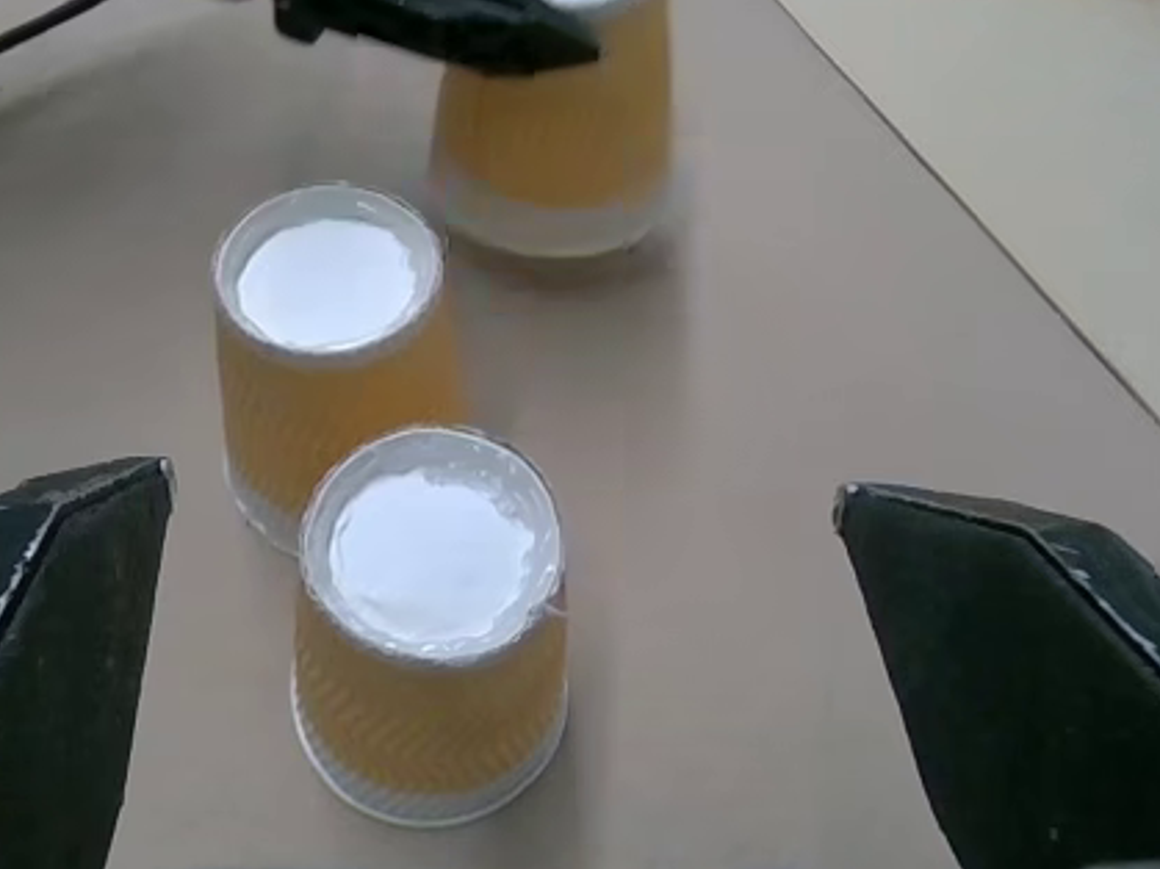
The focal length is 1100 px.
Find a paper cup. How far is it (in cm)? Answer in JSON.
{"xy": [430, 651], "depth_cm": 20.4}
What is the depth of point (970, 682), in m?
0.082
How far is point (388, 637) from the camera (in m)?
0.206
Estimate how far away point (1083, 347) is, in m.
0.343
